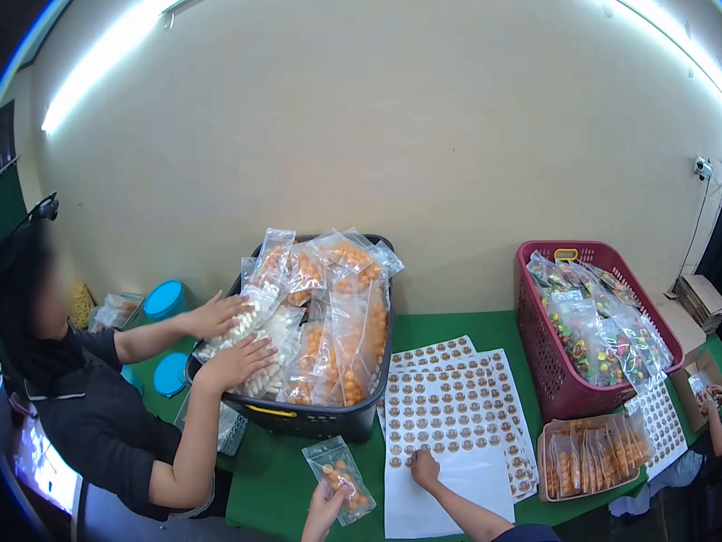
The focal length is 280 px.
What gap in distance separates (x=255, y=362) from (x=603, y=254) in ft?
3.637

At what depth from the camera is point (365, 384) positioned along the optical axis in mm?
475

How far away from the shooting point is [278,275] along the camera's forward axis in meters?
0.718

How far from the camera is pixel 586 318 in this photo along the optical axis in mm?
481

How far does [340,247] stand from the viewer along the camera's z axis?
722 millimetres

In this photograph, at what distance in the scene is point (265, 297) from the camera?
2.168ft

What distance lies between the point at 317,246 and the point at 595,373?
0.726 metres

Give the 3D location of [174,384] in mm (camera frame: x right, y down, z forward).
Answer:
(-686, 399, 773)

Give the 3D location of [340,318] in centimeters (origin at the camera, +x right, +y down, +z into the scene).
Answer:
(-4.2, 9.6, 56.0)

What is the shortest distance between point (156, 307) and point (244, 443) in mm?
663

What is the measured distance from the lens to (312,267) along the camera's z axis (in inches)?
27.95

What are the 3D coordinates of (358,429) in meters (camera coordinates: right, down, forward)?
(-0.013, 0.368, 0.570)

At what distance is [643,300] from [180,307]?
1669 mm

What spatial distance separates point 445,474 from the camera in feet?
1.765

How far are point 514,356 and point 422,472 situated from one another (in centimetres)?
52.4

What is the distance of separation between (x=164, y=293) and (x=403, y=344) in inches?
38.88

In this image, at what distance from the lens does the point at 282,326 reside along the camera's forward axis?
1.981ft

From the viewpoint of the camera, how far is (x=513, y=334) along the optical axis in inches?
34.77
